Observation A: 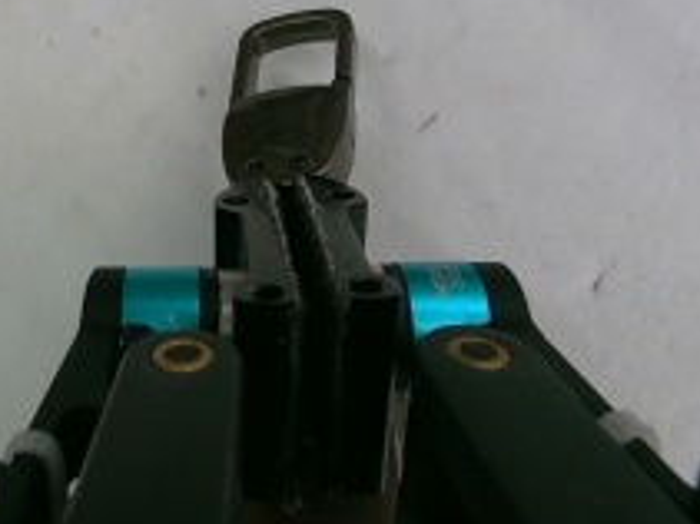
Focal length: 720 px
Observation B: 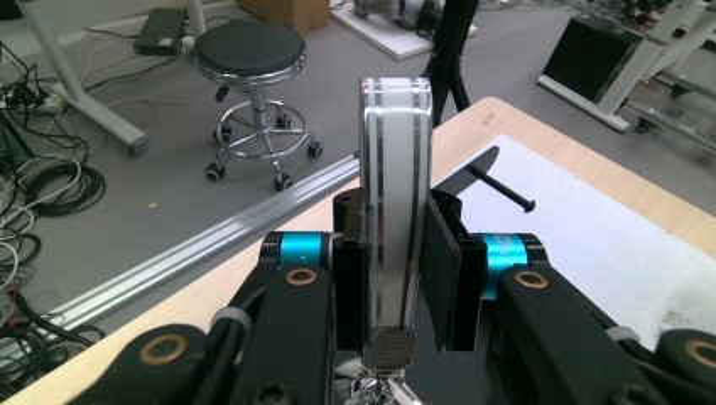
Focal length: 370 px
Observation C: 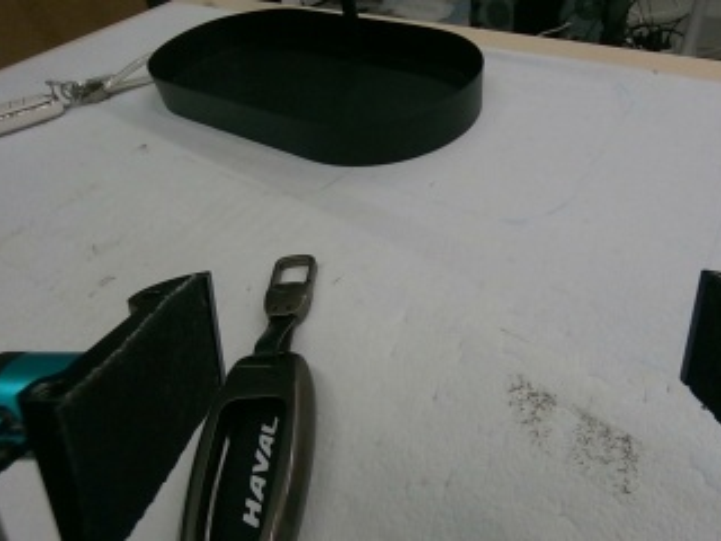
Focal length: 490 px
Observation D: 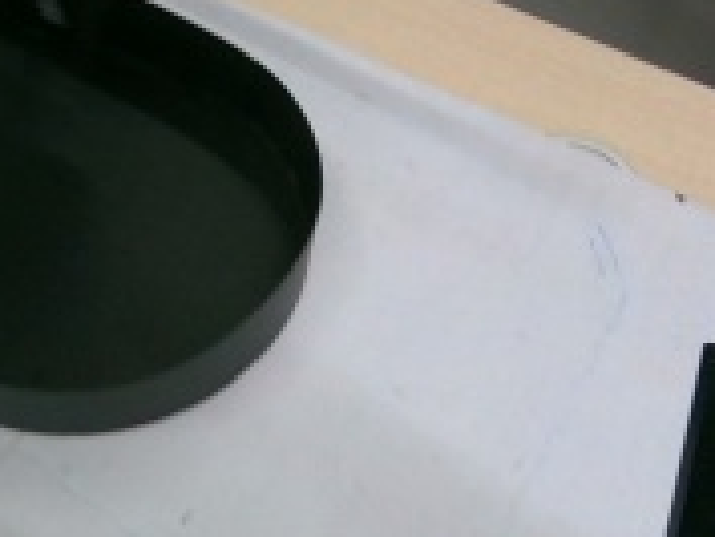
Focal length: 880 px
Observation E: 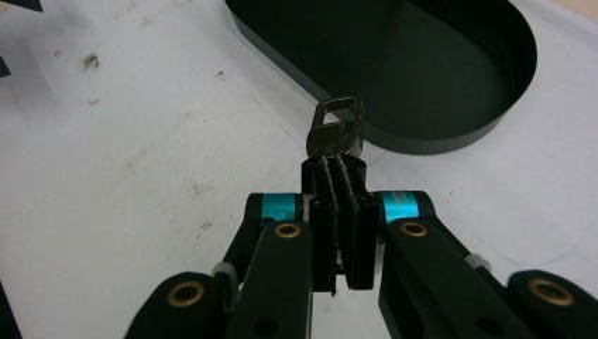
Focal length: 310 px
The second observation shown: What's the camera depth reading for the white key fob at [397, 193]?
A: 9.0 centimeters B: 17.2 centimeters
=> A
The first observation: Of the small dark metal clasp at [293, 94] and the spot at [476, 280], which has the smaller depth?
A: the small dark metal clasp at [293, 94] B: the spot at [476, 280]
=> B
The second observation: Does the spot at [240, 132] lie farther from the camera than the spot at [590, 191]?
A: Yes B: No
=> A
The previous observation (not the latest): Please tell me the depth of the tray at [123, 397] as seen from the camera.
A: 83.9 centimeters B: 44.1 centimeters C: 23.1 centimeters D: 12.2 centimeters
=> C
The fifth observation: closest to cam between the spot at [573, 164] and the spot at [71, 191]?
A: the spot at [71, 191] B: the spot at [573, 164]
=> B
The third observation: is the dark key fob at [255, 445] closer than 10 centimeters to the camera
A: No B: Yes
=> A
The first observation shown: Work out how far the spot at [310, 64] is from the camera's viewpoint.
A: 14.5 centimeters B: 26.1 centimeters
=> A
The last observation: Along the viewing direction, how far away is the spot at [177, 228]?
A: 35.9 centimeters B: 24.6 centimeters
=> B
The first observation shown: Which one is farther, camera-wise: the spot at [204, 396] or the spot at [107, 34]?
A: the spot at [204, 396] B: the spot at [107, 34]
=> B
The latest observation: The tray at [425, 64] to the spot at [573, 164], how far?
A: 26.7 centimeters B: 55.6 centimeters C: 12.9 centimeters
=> C
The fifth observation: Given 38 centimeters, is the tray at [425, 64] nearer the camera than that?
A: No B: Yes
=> B
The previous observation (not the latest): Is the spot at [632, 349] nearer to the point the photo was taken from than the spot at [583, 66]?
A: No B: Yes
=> B
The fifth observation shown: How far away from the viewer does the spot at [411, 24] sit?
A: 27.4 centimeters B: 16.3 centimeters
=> A
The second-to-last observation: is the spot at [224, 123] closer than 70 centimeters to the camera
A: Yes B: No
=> A
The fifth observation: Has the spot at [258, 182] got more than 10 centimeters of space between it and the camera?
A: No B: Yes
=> B
